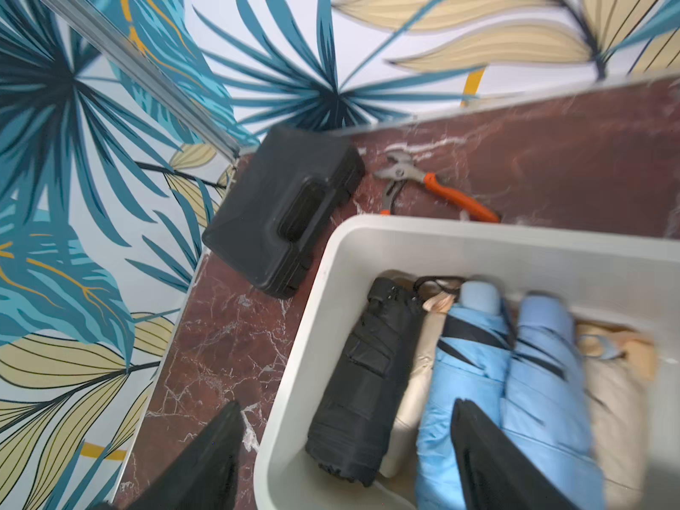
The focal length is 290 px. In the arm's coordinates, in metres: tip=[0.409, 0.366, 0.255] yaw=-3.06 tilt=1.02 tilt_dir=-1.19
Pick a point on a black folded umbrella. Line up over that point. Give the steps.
Black folded umbrella: at (365, 375)
Going straight down, the gripper lands at: (433, 416)
Gap right in the picture: about -0.049 m
Gap up in the picture: about 0.027 m
Picture right, in the arm's axes = (cos(yaw), sin(yaw)) = (cos(-3.06), sin(-3.06)) = (-0.997, -0.082)
Picture up, in the arm's axes = (-sin(yaw), cos(yaw)) = (0.082, -0.997)
Move = gap right * picture right + gap up * picture up = -0.049 * (-0.997, -0.082) + 0.027 * (0.082, -0.997) = (0.051, -0.023) m
New position = tip + move = (0.409, 0.366) + (0.051, -0.023) = (0.460, 0.343) m
Length of the move = sqrt(0.051^2 + (-0.023)^2) = 0.056 m
Lined up before the move (within 0.02 m)? 0.056 >= 0.02, so no
